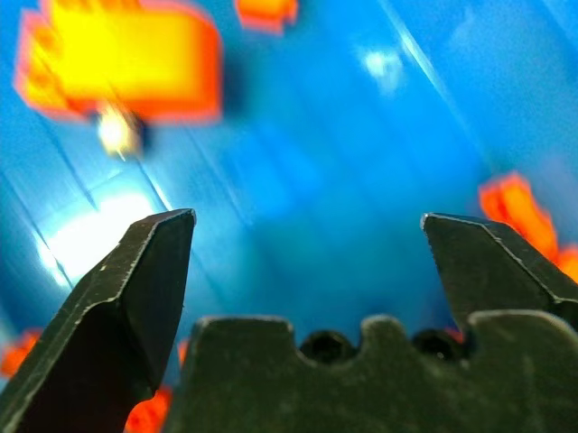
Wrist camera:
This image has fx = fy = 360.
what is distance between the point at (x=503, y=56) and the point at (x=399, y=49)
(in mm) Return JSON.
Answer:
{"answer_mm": 45}
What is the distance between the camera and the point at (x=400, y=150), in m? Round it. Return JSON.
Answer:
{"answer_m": 0.15}
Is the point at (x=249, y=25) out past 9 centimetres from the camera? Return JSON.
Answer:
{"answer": true}
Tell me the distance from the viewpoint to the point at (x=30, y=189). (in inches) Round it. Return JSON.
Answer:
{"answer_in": 5}
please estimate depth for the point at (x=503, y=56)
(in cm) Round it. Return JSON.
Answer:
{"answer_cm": 15}
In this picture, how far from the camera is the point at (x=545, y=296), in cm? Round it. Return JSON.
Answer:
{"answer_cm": 6}
